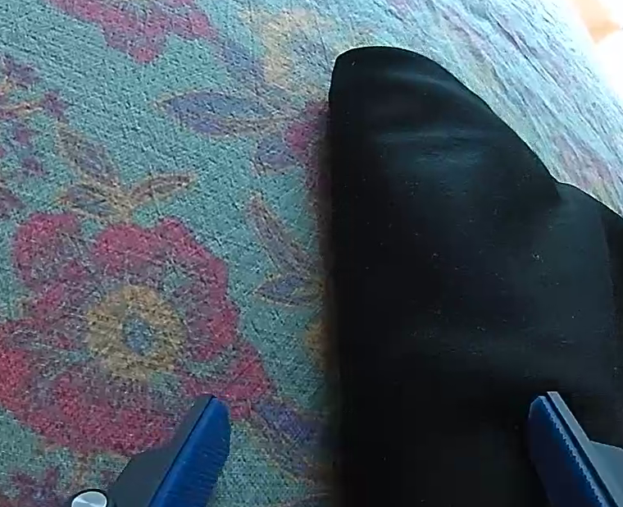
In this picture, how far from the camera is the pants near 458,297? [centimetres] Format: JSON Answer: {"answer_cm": 13.5}
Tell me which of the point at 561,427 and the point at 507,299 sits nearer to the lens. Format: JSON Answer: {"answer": "point at 561,427"}
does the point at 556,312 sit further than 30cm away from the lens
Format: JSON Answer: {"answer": false}
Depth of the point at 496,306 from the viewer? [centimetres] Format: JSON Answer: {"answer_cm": 13.6}
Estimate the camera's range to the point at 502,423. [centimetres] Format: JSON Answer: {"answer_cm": 11.6}
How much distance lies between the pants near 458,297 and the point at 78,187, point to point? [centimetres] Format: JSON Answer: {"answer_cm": 10.8}
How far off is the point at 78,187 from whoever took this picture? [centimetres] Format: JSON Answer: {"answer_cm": 12.4}
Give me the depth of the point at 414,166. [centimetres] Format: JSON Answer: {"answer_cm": 15.8}
